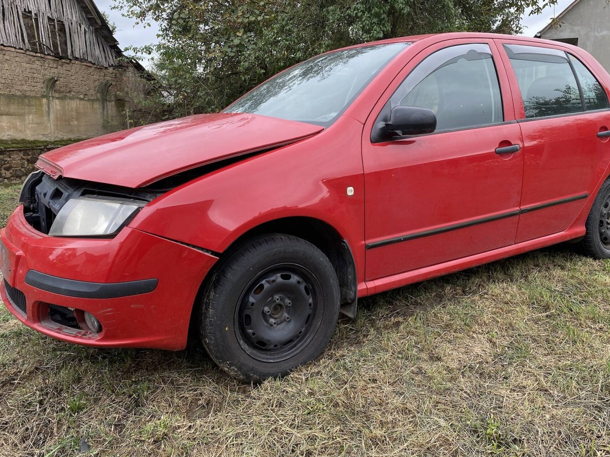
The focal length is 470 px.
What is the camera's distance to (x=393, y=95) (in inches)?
96.9

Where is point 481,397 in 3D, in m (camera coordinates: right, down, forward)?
(0.77, 0.74, 2.06)

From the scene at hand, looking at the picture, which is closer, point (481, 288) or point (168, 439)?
point (168, 439)

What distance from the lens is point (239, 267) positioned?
202cm

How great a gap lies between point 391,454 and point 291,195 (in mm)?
1116

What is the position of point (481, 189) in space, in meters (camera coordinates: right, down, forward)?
(1.03, -0.23, 2.73)

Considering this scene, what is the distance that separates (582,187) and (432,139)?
1.45 metres

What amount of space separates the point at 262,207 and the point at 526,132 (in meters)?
1.84

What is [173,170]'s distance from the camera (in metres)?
1.90

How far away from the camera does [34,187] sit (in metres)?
2.50

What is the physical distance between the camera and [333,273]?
230cm

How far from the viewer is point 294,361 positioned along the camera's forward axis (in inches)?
89.1

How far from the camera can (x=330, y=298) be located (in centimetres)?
231

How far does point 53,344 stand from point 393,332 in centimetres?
183

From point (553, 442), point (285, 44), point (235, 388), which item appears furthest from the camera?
point (285, 44)

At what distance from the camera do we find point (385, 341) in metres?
2.53

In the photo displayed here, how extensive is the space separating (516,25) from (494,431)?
12040mm

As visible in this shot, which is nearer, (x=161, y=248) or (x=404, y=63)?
(x=161, y=248)

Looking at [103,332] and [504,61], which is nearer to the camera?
[103,332]

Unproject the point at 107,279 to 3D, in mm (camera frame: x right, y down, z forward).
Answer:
(-759, 196, 1853)

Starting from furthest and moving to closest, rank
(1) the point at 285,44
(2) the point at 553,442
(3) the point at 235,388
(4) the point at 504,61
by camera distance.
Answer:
(1) the point at 285,44 > (4) the point at 504,61 > (3) the point at 235,388 > (2) the point at 553,442

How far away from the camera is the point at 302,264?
2194 mm

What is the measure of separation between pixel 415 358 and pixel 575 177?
5.95 ft
